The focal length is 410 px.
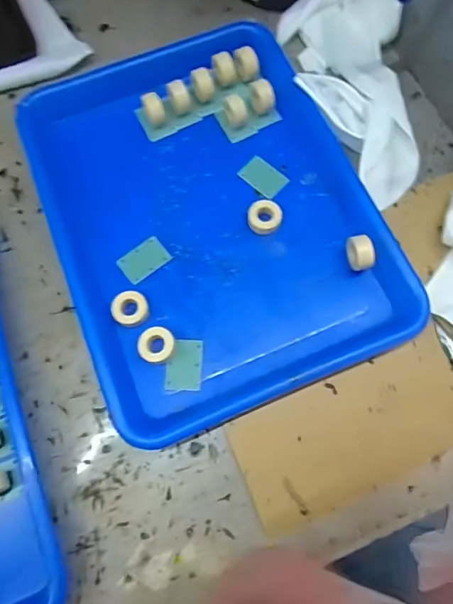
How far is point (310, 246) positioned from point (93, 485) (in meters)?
0.255

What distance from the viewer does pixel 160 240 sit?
0.355 metres

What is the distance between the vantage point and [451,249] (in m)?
0.346

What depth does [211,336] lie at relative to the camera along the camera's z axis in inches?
12.97

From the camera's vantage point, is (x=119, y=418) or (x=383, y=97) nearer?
(x=119, y=418)

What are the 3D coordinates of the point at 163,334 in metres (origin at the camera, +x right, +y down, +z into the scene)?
(-0.048, 0.025, 0.314)

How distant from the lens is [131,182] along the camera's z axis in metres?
0.366

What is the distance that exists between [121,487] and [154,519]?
0.111 feet

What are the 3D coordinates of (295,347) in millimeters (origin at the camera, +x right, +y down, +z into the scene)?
(55, 37, 327)

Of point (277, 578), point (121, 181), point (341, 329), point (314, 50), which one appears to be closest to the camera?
point (277, 578)

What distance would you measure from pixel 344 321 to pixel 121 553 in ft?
0.787

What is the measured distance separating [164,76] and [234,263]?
0.201 metres

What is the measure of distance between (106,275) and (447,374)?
284 millimetres

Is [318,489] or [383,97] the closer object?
[318,489]

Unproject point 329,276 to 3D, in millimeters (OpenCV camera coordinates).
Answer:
(87, -22, 347)

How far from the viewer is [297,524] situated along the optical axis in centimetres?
29.4

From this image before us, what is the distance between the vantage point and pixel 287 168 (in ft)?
1.236

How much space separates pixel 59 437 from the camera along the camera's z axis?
31.5cm

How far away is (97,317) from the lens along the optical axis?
1.025 ft

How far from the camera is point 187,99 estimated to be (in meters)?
0.371

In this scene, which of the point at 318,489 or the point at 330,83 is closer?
the point at 318,489

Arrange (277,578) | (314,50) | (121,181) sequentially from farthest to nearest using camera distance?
(314,50) → (121,181) → (277,578)

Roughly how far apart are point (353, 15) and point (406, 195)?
7.62 inches
